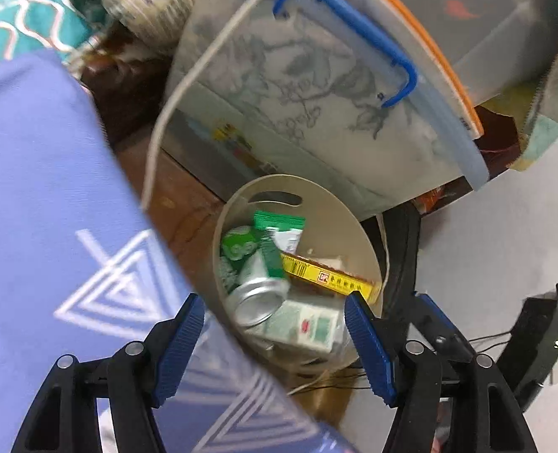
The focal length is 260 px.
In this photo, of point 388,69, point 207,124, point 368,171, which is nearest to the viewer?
point 388,69

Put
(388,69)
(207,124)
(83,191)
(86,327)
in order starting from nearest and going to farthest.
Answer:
(86,327)
(83,191)
(388,69)
(207,124)

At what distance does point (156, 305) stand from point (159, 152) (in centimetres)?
38.6

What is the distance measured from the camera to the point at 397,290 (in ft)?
2.13

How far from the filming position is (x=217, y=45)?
0.19 metres

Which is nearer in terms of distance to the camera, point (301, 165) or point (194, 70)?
point (194, 70)

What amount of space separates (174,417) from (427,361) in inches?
5.50

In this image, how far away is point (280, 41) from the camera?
9.18 inches

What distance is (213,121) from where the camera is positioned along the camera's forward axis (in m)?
0.35

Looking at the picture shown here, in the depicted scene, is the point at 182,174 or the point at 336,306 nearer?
the point at 336,306

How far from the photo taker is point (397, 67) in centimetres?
18.8

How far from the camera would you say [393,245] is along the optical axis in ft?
2.34

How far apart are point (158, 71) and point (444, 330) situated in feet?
1.66

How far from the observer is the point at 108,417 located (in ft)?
0.30

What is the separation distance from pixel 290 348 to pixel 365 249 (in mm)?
170

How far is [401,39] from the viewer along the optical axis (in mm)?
174

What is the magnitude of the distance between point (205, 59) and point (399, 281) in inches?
27.50

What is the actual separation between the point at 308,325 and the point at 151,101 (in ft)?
1.45

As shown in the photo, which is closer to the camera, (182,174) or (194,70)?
(194,70)

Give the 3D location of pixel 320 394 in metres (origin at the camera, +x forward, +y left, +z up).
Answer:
(0.787, -0.153, -0.610)

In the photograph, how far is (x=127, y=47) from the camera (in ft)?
1.00

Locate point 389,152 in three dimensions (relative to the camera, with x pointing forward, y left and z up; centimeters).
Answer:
(28.3, -13.4, 9.0)

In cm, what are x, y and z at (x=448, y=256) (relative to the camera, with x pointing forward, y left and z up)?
(84.3, -66.0, -10.9)
